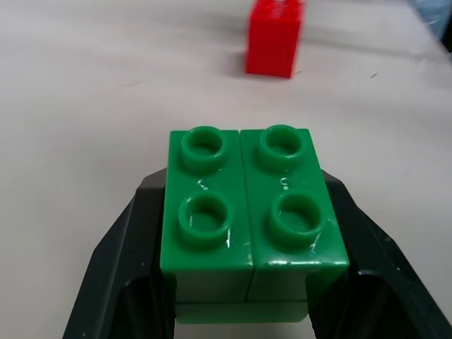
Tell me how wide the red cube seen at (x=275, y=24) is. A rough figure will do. 3 cm.
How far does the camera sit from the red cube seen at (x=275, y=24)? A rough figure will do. 18 cm.
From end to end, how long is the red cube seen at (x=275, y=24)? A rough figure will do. 4 cm.
